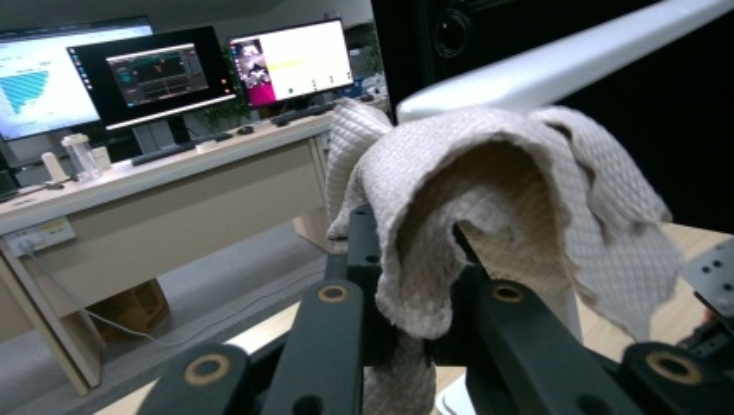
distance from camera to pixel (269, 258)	222.9 centimetres
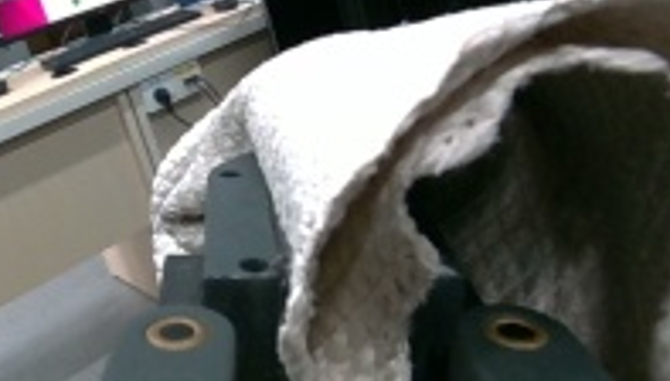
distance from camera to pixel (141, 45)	179.5 centimetres
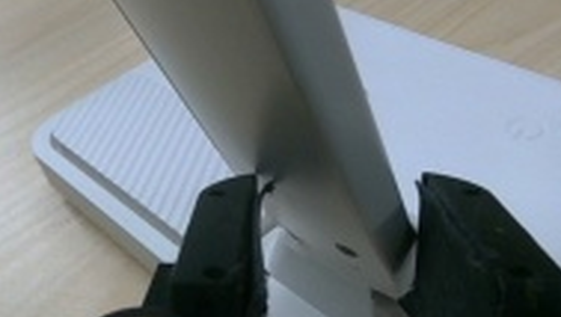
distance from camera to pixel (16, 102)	26.2 centimetres
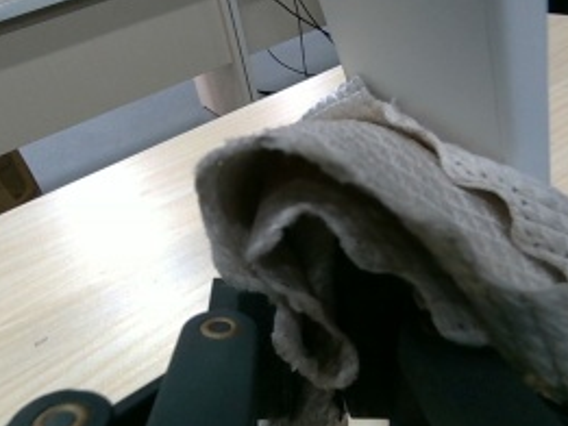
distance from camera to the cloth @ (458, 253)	6.7 centimetres
